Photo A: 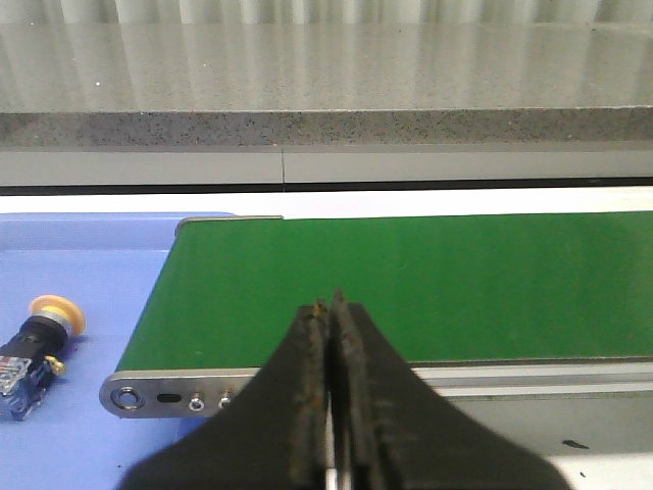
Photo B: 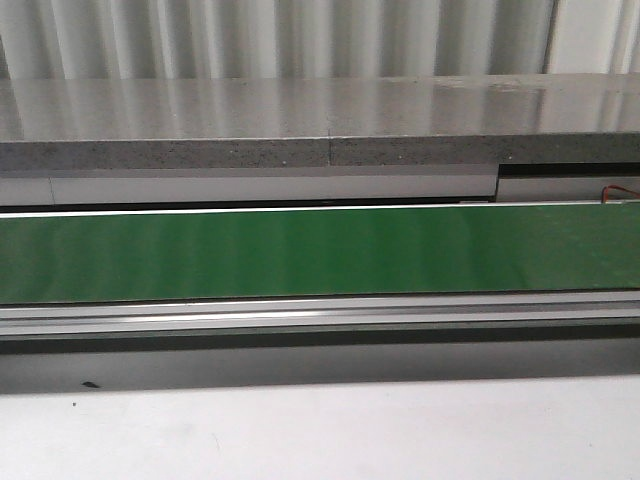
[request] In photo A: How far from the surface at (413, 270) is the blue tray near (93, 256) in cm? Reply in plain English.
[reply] It comes to 29.4 cm.
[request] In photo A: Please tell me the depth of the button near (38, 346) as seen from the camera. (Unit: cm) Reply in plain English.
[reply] 31.6 cm or so.
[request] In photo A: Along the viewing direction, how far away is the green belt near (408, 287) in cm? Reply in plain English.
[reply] I'd say 30.5 cm.
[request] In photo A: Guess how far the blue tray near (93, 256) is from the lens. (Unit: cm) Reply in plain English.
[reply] I'd estimate 45.0 cm.
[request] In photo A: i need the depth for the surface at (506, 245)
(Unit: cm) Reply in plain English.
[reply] Depth: 34.5 cm.
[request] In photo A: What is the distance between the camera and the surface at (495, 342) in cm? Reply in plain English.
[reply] 26.3 cm, roughly.
